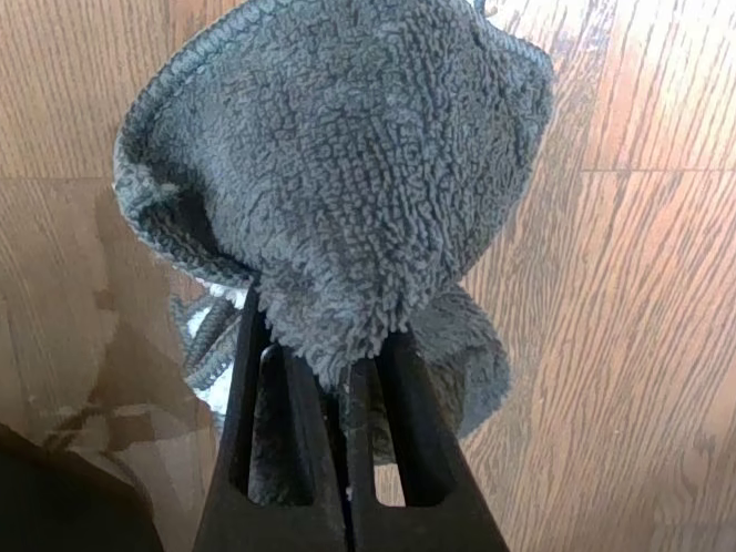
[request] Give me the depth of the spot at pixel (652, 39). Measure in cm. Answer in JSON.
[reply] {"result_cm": 44.5}
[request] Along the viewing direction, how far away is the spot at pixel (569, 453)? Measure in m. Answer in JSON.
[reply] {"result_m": 0.588}
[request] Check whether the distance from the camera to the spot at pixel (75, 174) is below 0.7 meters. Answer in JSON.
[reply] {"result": true}
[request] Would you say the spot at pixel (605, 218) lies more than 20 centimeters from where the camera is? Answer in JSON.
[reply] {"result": true}
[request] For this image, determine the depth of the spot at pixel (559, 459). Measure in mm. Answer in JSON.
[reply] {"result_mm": 590}
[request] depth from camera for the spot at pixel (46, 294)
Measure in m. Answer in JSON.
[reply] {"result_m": 0.466}
